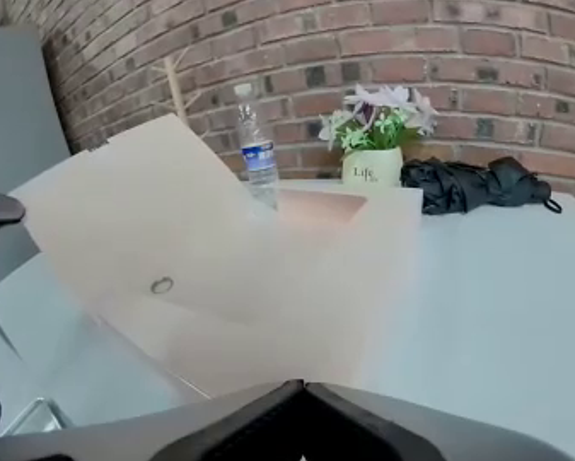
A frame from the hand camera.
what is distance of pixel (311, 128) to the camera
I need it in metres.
Depth: 0.582 m.
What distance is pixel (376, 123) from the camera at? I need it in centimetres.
Pixel (376, 123) sits about 41.7 cm away.
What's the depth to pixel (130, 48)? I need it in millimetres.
Roughly 630 mm.
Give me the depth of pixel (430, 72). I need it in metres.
Estimated at 0.432 m.
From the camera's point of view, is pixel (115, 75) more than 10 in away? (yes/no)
Yes
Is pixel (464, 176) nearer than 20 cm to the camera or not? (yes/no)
No
